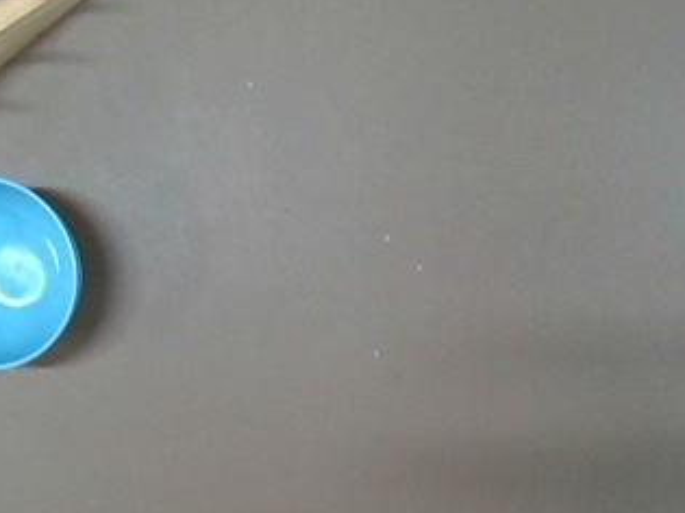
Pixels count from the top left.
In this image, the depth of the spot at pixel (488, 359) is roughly 0.626 m.
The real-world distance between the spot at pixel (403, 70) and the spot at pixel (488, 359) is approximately 0.219 m.
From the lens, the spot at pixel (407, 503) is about 0.627 m away.
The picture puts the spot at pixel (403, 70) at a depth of 0.631 m.
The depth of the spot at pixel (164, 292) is 0.635 m.
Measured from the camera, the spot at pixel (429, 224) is 0.629 m away.
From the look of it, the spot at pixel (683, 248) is 0.623 m from the camera.
